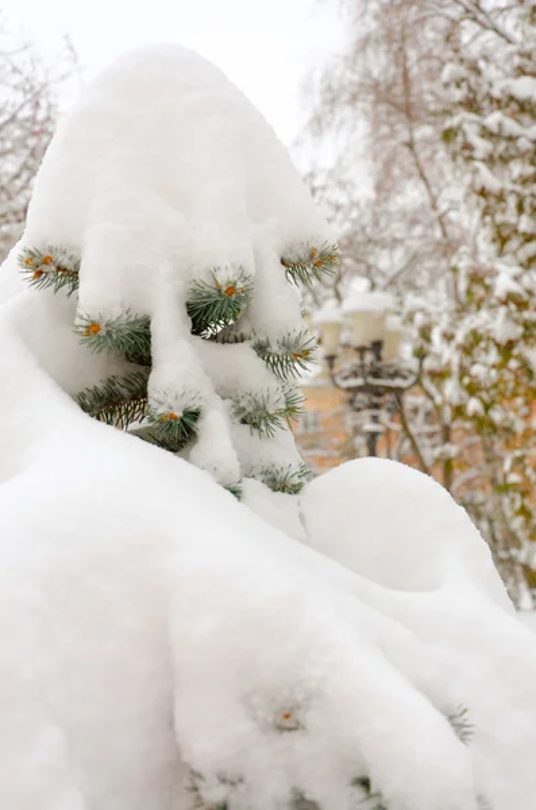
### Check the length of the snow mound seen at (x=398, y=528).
Around 42 centimetres.

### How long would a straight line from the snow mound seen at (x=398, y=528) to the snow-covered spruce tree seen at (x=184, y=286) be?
Around 60 centimetres.

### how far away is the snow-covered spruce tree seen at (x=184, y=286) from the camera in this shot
Around 206 centimetres.

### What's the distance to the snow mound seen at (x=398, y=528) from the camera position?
Around 212 centimetres.

